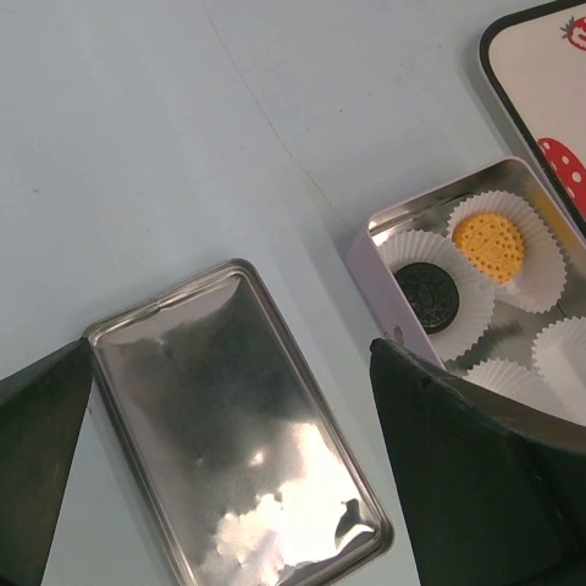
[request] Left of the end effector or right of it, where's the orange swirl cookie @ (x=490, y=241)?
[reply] Right.
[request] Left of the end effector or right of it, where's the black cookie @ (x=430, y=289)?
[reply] Right.
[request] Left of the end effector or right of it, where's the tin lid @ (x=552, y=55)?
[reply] Right.
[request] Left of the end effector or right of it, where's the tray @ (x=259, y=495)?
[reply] Right.
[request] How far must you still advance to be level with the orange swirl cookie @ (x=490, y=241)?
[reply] 14.0 centimeters.
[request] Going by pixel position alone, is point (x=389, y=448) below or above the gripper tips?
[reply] Below.
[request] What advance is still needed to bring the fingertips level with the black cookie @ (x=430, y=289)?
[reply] 11.3 centimeters.
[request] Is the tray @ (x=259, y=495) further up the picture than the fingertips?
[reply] No.
